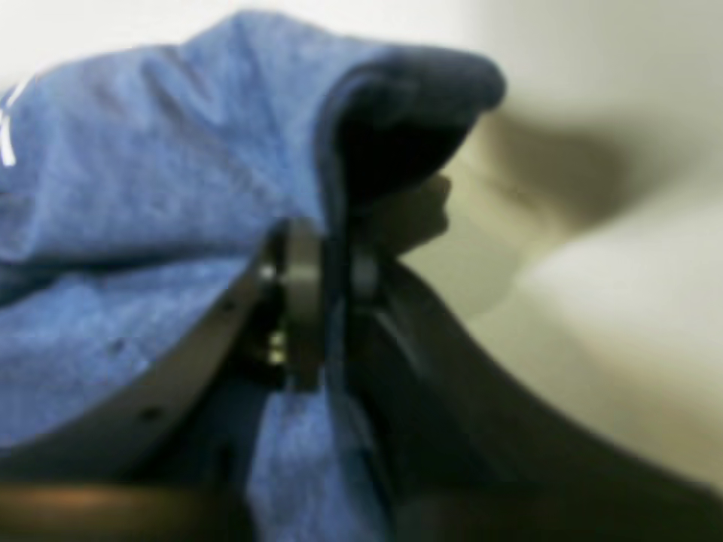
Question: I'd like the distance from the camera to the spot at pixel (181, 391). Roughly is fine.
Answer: 6cm, roughly.

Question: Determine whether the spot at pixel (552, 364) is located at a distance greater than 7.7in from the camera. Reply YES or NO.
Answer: NO.

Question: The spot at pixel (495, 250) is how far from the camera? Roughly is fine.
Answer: Maybe 12cm.

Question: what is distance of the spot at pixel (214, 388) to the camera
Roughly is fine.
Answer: Its depth is about 6cm.

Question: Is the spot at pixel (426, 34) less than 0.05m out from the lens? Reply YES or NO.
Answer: NO.

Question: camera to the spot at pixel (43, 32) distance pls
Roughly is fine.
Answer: 16cm, roughly.

